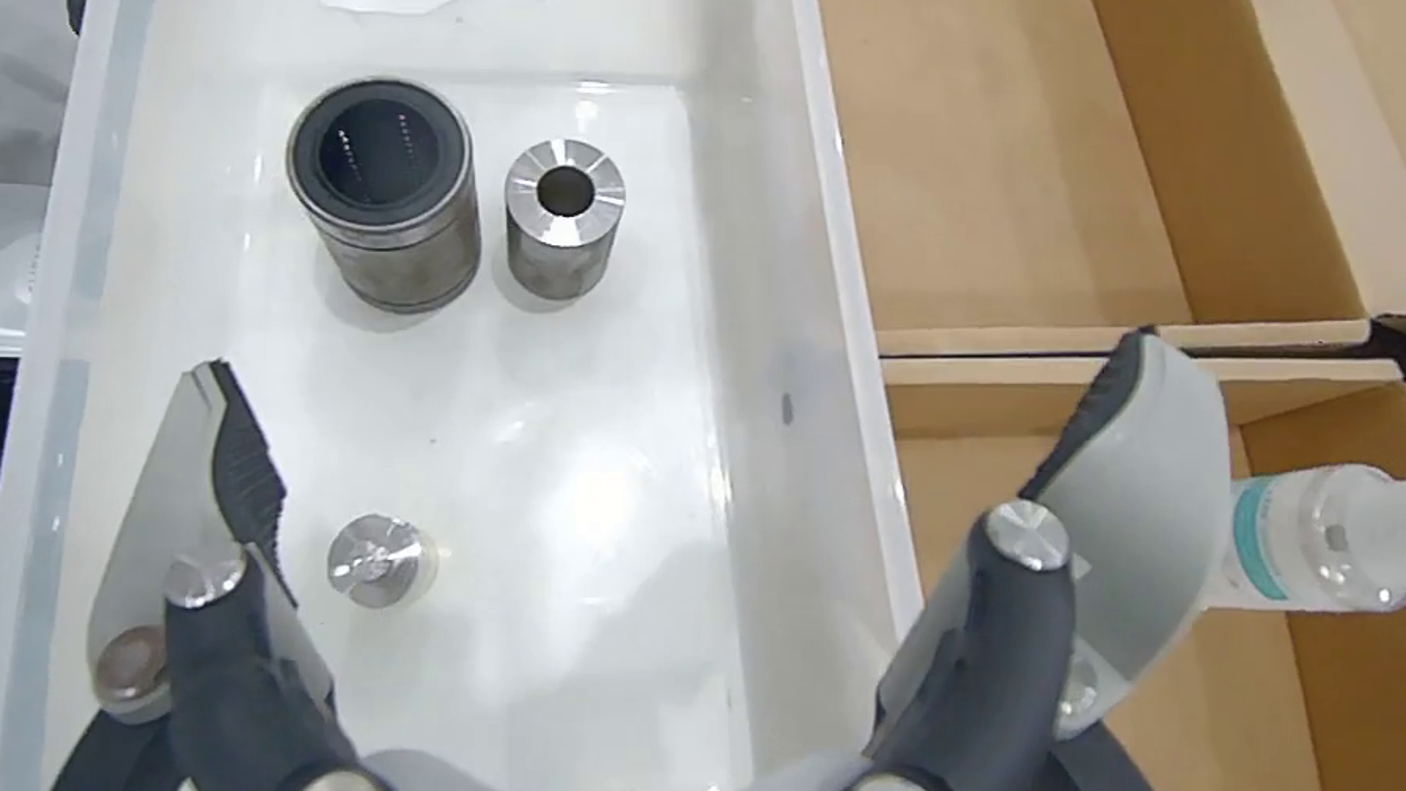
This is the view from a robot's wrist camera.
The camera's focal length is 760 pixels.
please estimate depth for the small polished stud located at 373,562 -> Looks like 228mm.
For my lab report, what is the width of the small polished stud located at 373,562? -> 33mm, roughly.
